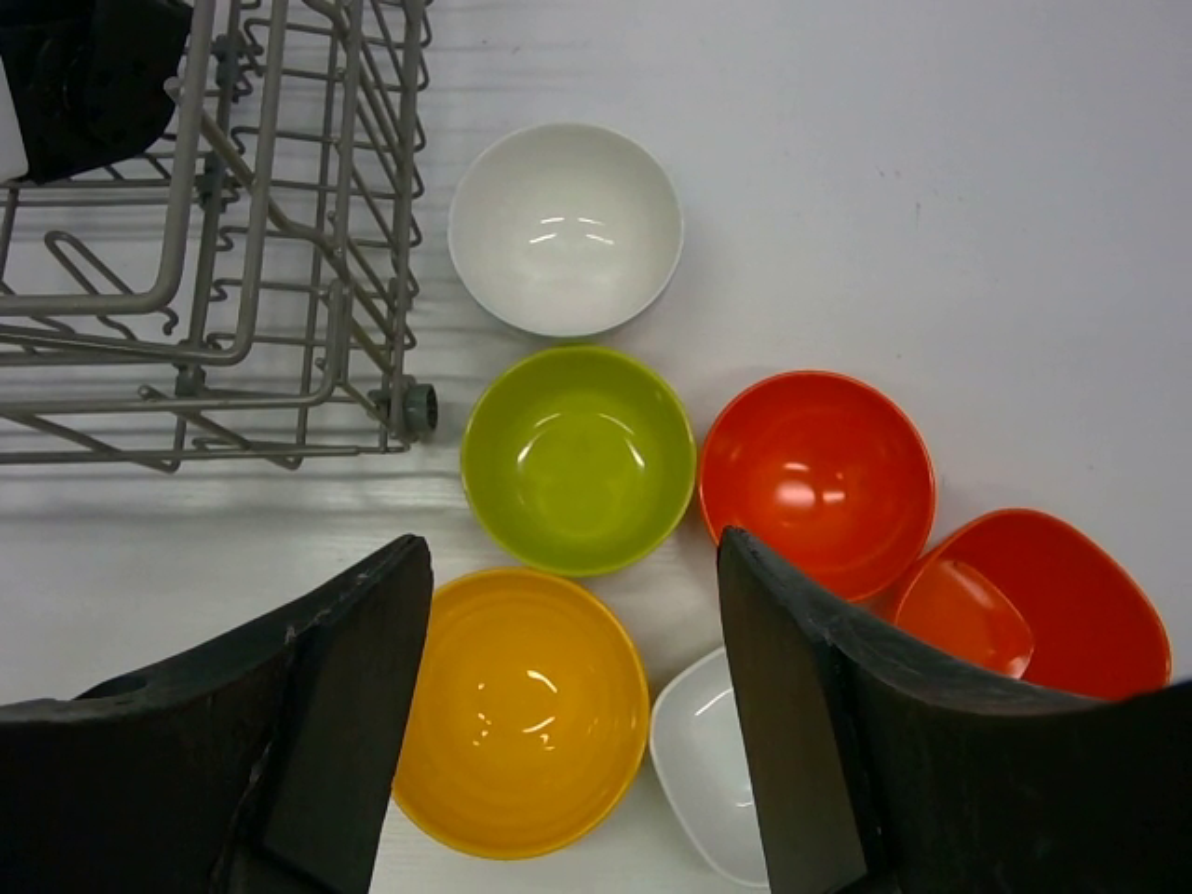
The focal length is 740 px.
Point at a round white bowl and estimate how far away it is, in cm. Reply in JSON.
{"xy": [563, 228], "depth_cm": 41.1}
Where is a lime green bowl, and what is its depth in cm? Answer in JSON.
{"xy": [580, 457], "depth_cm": 39.6}
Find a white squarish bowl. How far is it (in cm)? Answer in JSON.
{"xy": [712, 764], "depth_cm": 36.6}
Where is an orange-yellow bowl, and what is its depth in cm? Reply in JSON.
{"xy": [526, 712], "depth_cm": 35.7}
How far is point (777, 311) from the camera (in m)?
0.424
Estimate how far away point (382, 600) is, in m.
0.115
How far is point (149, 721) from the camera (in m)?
0.058
